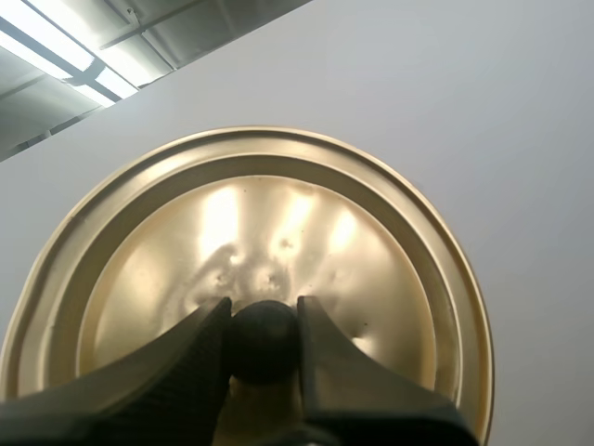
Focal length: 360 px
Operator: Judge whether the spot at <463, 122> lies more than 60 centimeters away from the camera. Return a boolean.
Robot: false
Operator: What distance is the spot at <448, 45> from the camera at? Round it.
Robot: 29 centimeters
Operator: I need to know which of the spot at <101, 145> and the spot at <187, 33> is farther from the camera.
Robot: the spot at <187, 33>
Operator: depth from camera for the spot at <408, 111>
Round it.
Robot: 28 centimeters
